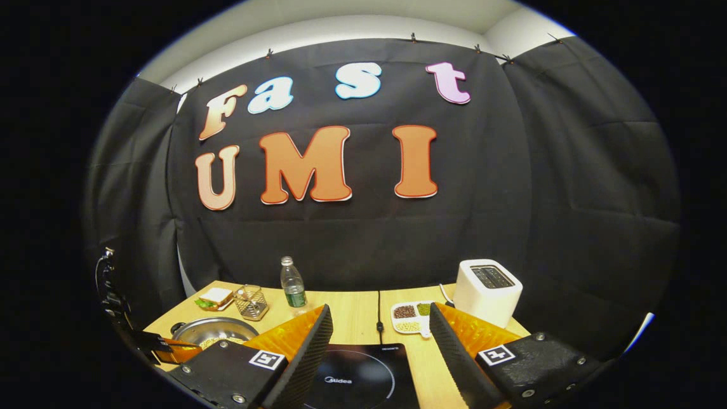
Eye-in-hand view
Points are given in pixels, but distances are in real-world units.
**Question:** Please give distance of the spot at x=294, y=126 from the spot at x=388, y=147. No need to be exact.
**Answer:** Approx. 37 cm.

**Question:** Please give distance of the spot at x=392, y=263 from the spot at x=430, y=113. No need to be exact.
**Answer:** Approx. 67 cm.

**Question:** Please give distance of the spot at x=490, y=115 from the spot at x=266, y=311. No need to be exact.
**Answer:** Approx. 121 cm.

